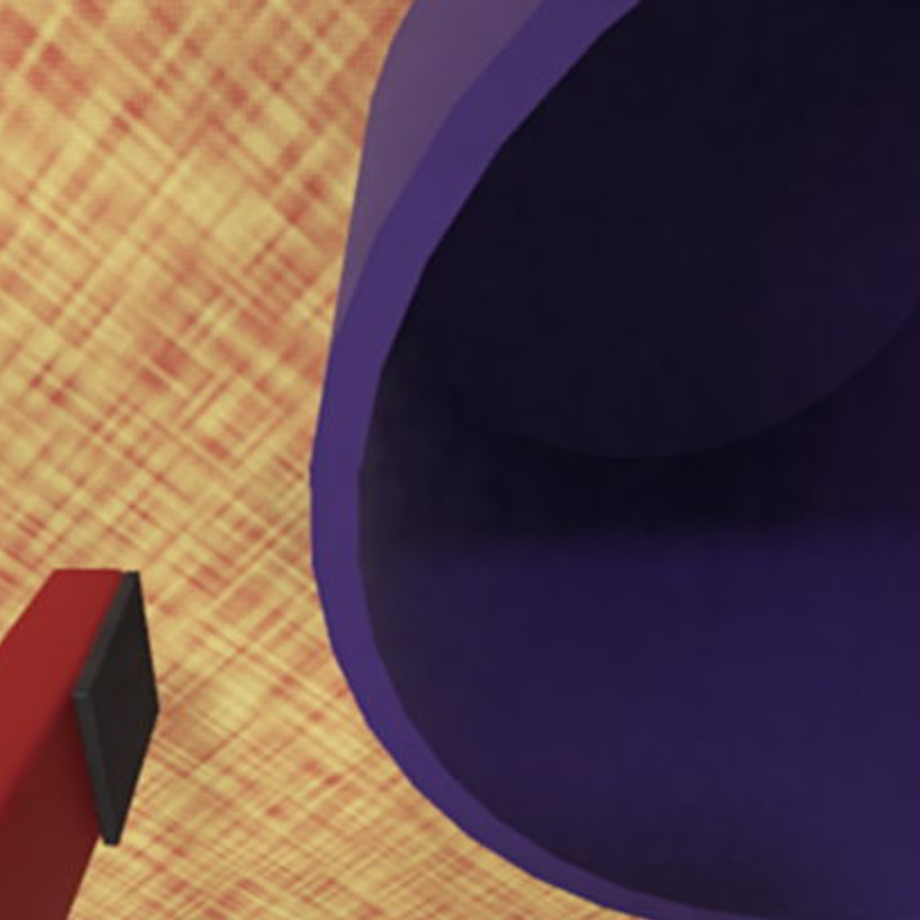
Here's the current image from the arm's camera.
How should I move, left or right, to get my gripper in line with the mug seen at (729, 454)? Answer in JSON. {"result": "right"}
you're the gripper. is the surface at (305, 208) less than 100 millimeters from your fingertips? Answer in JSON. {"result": true}
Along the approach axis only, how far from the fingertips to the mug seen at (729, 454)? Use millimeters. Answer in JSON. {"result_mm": 24}
